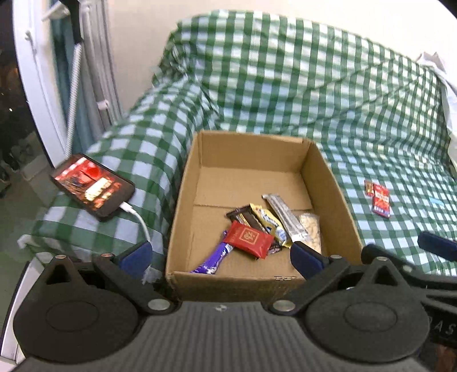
**Question:** When the green-and-white checked cover at pixel (240, 71) is moved to the brown cardboard box at pixel (230, 168), is the motion up or down in the image?
**Answer:** down

**Question:** For reaching the red sachet at pixel (242, 237), does the brown cardboard box at pixel (230, 168) go up or down in the picture?
**Answer:** down

**Question:** Depth from the camera, the red sachet at pixel (242, 237) as reference: is the brown cardboard box at pixel (230, 168) farther or closer?
**Answer:** farther

**Question:** Relative to the red sachet at pixel (242, 237), is the green-and-white checked cover at pixel (240, 71) closer to or farther from the camera?
**Answer:** farther

